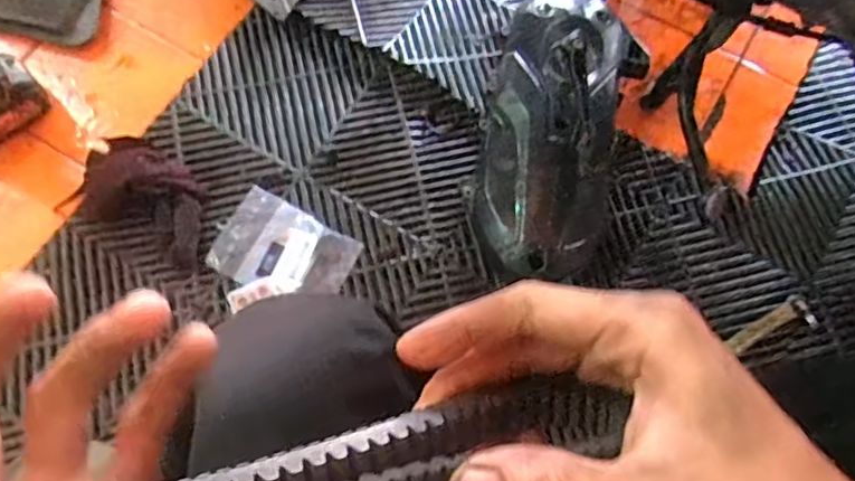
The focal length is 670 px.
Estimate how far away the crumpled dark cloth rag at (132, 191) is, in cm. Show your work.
Endpoints: (84, 174), (201, 232)
Actual size ≈ 15.3 cm
Apparent size = √((201 - 84)² + (232 - 174)²) = 131 px
Depth = focal length × actual size / apparent size = 670 × 15.3 / 131 = 78.3 cm
